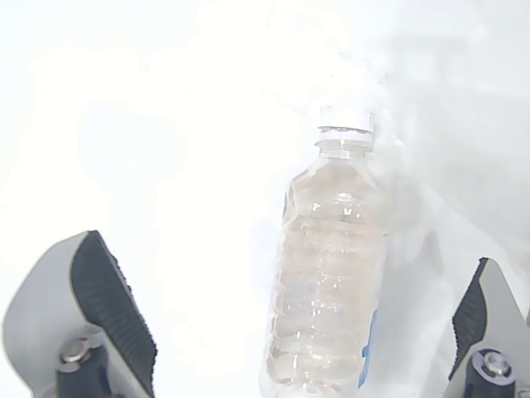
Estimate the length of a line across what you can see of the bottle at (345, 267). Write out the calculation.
Physical size ≈ 5.7 cm
Edges: (279, 258), (382, 272)
Apparent size = √((382 − 279)² + (272 − 258)²) = 104 px
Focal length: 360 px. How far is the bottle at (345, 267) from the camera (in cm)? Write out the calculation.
Depth = focal length × physical size / apparent size = 360 × 5.7 / 104 = 19.7 cm
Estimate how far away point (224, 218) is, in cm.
24.6
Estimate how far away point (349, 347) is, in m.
0.198
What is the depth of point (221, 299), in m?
0.260
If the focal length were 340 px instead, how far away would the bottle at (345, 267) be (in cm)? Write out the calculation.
Depth = focal length × physical size / apparent size = 340 × 5.7 / 104 = 18.6 cm
